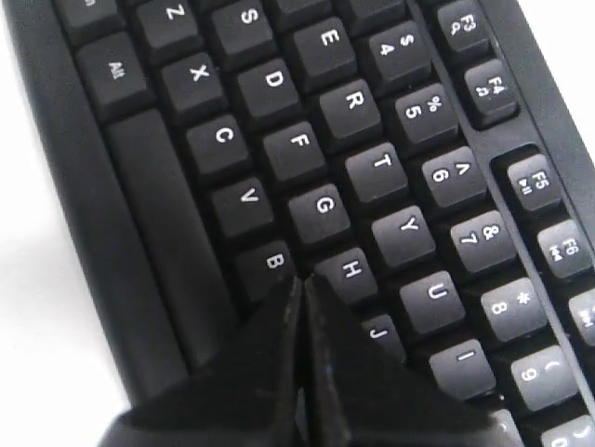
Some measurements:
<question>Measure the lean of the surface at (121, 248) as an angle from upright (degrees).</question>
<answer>78 degrees.</answer>
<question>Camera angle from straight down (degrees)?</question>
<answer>3 degrees.</answer>
